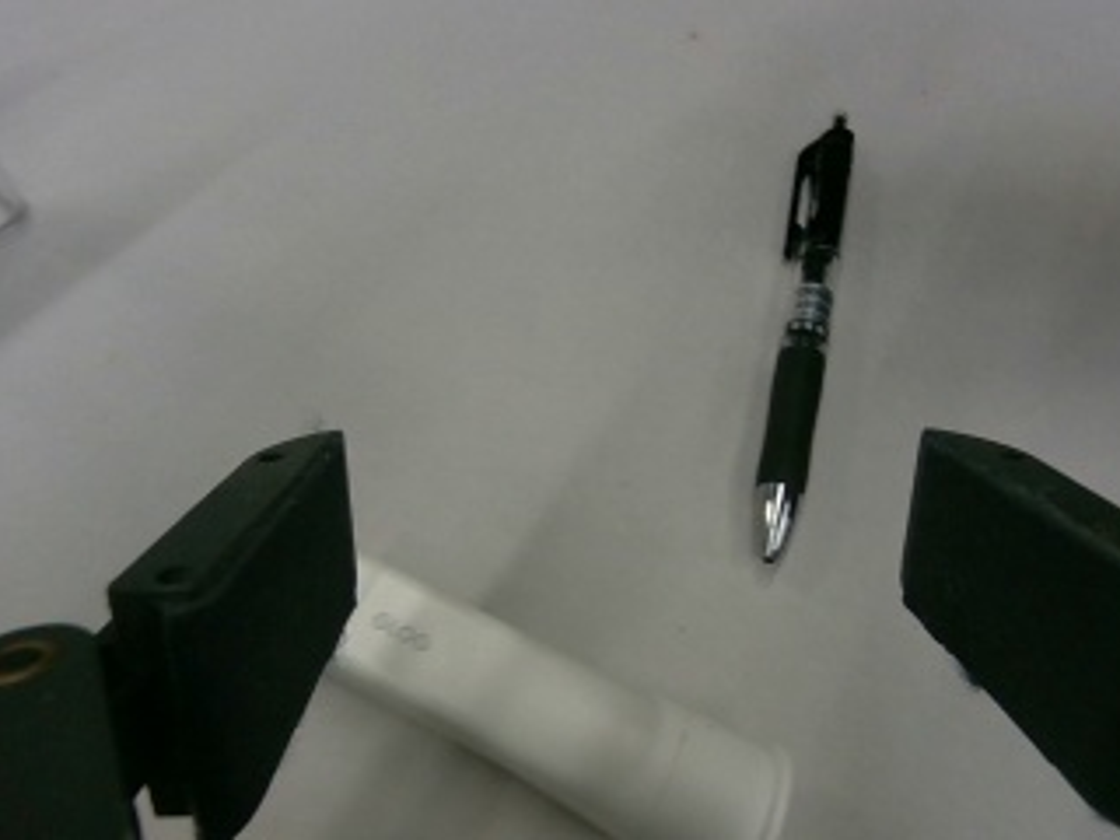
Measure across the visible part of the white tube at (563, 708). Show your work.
True size ≈ 2.0 cm
Endpoints: (530, 781), (583, 667)
Size in pixels = √((583 − 530)² + (781 − 667)²) = 126 px
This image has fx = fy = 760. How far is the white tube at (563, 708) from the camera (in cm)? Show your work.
Distance from the camera = focal length × true size ÷ size in pixels = 760 × 2.0 ÷ 126 = 12.1 cm
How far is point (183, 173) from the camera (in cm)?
20.0
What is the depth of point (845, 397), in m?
0.192
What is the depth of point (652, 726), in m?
0.125
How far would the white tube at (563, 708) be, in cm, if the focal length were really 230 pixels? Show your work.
Distance from the camera = focal length × true size ÷ size in pixels = 230 × 2.0 ÷ 126 = 3.7 cm
